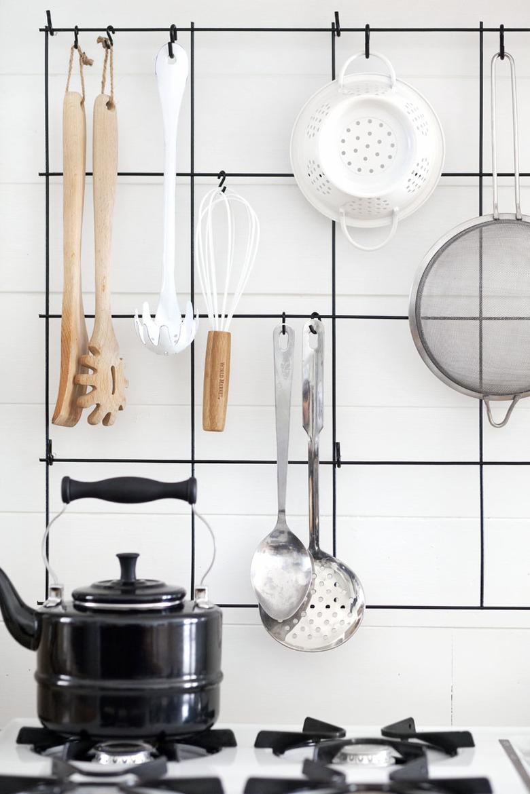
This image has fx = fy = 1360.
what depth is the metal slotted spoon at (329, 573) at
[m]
1.28 m

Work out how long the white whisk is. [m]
0.24 m

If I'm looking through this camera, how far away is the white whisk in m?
1.32 m

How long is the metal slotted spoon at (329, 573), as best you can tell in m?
0.31 m

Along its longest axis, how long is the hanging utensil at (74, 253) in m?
0.35 m

